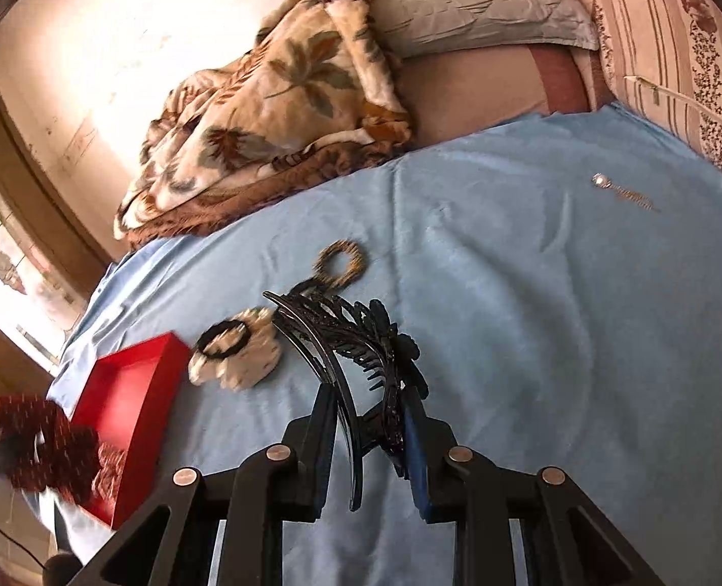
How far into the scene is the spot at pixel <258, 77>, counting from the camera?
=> The range from the camera to the spot at pixel <258, 77> is 0.400 m.
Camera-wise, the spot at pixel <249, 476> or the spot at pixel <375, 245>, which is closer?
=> Of the spot at pixel <249, 476> and the spot at pixel <375, 245>, the camera is closer to the spot at pixel <249, 476>.
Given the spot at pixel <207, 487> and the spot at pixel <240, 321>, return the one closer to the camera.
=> Measured from the camera, the closer of the spot at pixel <207, 487> and the spot at pixel <240, 321> is the spot at pixel <207, 487>.
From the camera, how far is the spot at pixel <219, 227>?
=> The depth of the spot at pixel <219, 227> is 0.588 m.
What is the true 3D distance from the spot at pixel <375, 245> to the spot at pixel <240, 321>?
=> The Euclidean distance from the spot at pixel <375, 245> to the spot at pixel <240, 321> measures 0.155 m.
